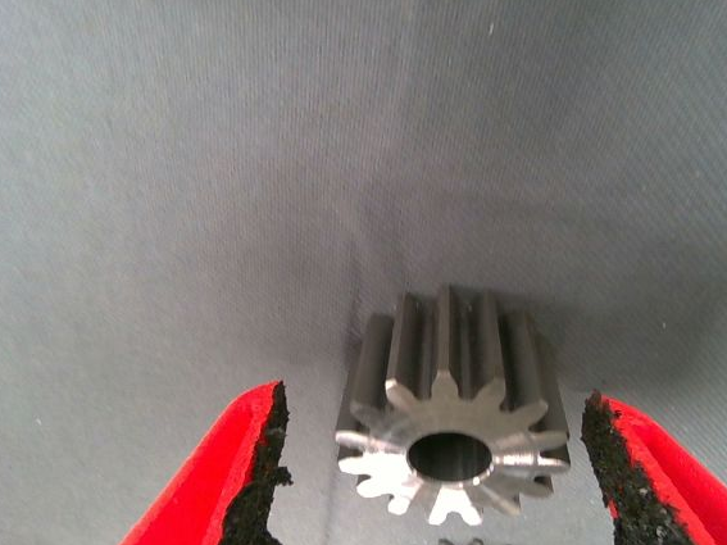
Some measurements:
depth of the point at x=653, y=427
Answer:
8 cm.
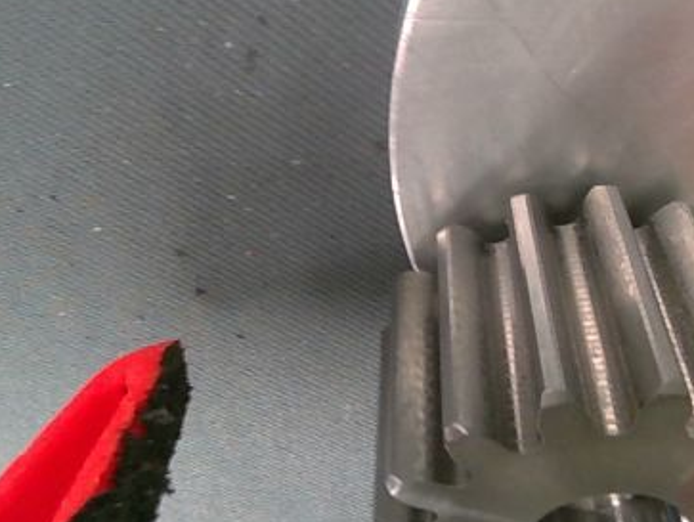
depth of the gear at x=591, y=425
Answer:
7 cm.
